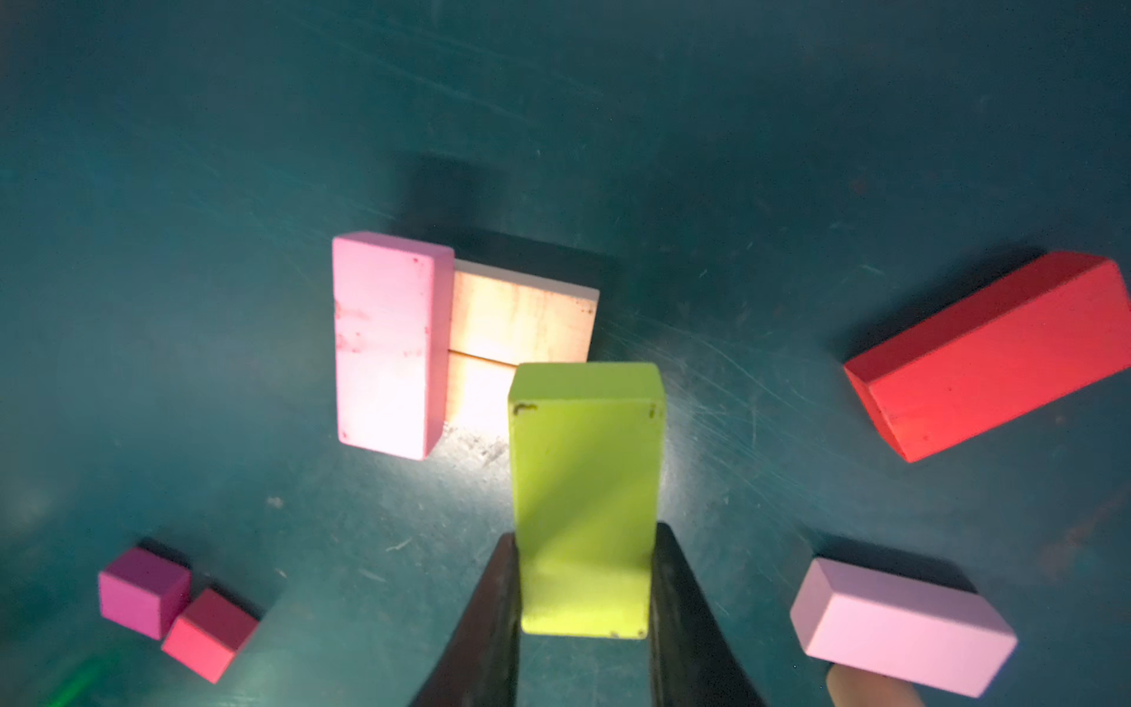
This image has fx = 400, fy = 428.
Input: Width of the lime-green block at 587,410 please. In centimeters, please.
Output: 2.8 cm
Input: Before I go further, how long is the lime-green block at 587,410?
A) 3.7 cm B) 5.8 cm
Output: B
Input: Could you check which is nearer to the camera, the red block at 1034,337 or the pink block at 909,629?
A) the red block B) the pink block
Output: A
